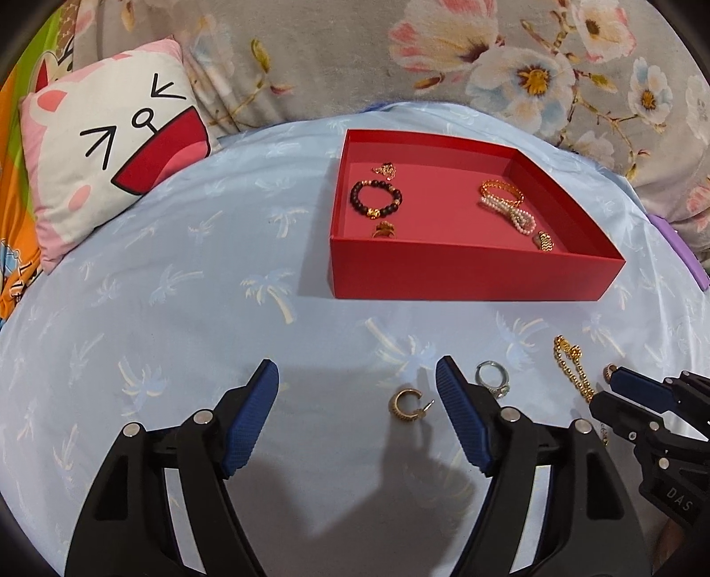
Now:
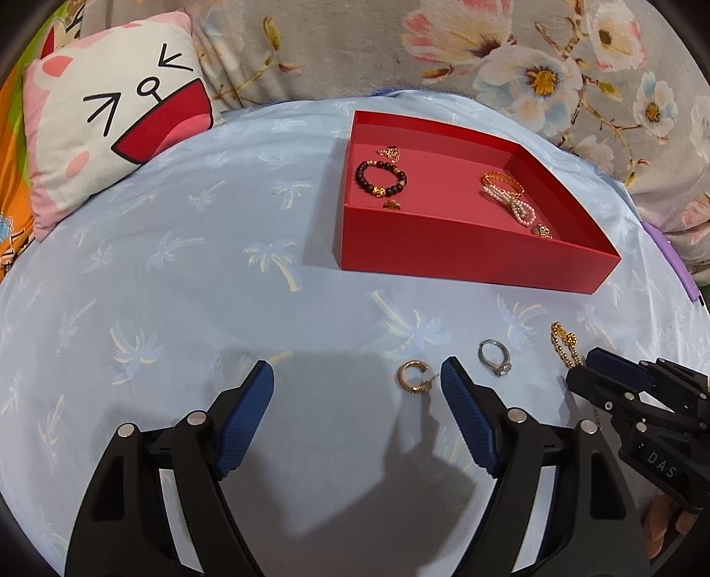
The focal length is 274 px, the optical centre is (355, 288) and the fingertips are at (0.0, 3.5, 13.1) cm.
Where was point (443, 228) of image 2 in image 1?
[438, 249]
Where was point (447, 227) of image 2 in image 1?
[441, 248]
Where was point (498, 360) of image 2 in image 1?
[496, 382]
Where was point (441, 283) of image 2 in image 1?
[437, 305]
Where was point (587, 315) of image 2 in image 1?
[593, 323]
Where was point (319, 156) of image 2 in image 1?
[315, 179]
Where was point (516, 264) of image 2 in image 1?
[514, 280]
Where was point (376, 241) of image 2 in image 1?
[366, 269]
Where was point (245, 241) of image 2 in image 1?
[242, 273]
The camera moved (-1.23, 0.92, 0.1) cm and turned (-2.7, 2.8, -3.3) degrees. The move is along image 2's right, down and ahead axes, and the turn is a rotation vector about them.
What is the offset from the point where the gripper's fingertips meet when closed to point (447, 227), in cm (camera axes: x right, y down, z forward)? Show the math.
Same point in image 1: (441, 248)
Lens distortion: too large to triangulate
Depth ≈ 14.5 cm
Right of the camera ≈ 5.2 cm
Down from the camera ≈ -3.4 cm
Offset = (right, down, depth) - fingertips = (5.2, -3.4, 14.5) - (0.0, 3.5, 13.1) = (5.2, -6.9, 1.4) cm
Would closing now pinch that exact spot? no
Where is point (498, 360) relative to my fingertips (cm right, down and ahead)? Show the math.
Same point in image 1: (496, 382)
Lens distortion: noticeable, but triangulation still works here
With the camera's turn undone = (496, 382) rotated by (2.7, -2.8, 3.3) degrees = (472, 373)
Shift in x = 472 - 498 = -26 px
Pixels from centre = 472 - 355 = 117 px
Depth = (focal length * move right - pixels from centre * move ahead) / shift = (274 * (-1.23) - 117 * 0.1) / (-26) = (-337.02 - 11.7) / (-26) = -348.72 / (-26) = 13.4 cm
Right of the camera ≈ 8.0 cm
Down from the camera ≈ 4.0 cm
Offset = (right, down, depth) - fingertips = (8.0, 4.0, 13.4) - (0.0, 3.5, 13.1) = (8.0, 0.5, 0.3) cm
Would closing now pinch that exact spot? no
